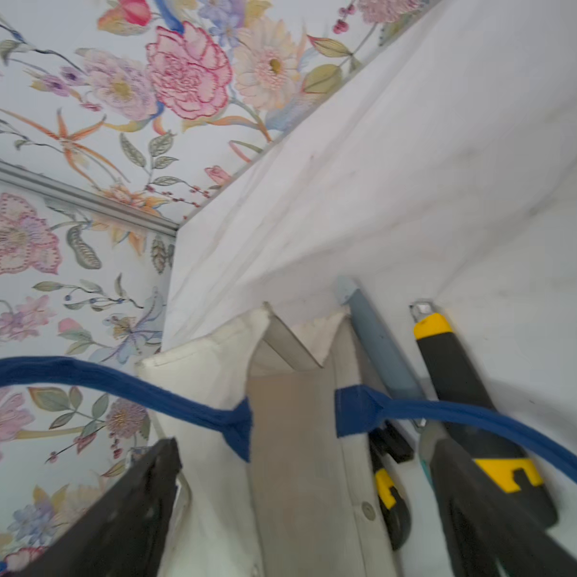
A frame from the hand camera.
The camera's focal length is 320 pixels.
The forward offset of the grey-blue pen-like knife @ 377,344 from the gripper's fingertips along the gripper's pointing direction is nineteen centimetres.
To reach the grey-blue pen-like knife @ 377,344, the hand has to go right.
In the photo, the black-and-yellow cutter @ 461,384 is found to the right of the gripper.
